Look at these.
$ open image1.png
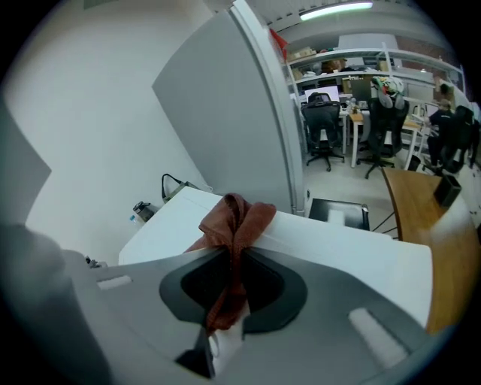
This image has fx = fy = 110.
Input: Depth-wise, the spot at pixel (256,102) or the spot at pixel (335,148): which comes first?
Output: The spot at pixel (256,102)
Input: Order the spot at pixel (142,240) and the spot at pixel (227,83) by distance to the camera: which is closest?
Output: The spot at pixel (142,240)
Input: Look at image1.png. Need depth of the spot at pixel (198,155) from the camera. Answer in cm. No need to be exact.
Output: 58 cm
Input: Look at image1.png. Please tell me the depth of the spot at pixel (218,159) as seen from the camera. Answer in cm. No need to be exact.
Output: 54 cm
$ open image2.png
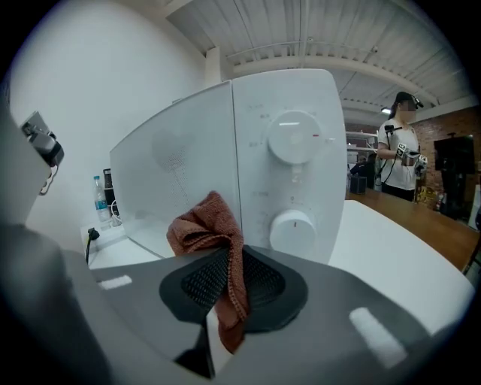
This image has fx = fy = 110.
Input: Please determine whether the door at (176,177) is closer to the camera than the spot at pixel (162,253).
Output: Yes
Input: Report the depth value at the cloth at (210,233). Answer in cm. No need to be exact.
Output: 11 cm
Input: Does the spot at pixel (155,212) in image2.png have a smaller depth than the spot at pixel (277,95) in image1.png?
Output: Yes
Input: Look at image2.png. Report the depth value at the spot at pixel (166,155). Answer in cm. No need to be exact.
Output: 12 cm
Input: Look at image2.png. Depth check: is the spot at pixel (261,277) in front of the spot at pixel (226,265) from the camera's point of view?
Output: Yes
